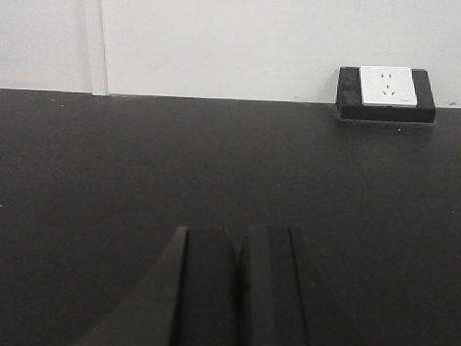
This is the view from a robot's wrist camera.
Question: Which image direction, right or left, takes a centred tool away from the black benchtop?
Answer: Left

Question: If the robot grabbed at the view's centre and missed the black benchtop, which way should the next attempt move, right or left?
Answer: Right

